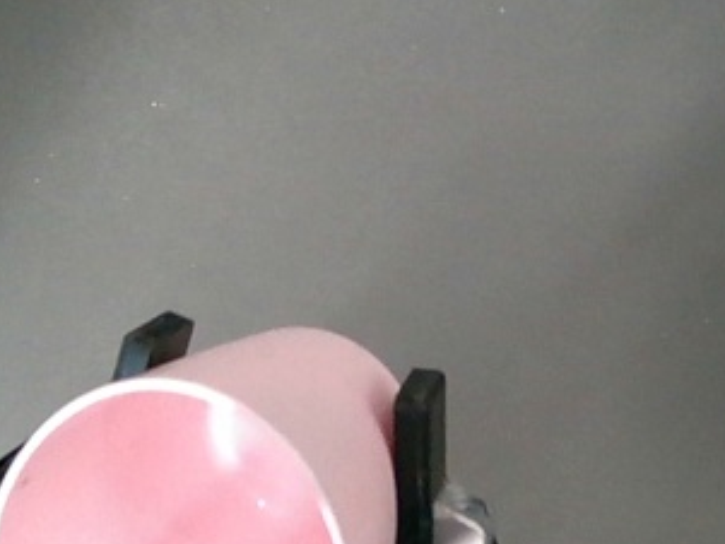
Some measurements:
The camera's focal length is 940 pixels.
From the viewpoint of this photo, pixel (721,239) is 52.3 centimetres away.
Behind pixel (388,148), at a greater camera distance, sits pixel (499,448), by 8.4 centimetres.
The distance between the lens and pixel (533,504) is 64.0 centimetres.
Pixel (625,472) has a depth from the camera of 61.2 centimetres.
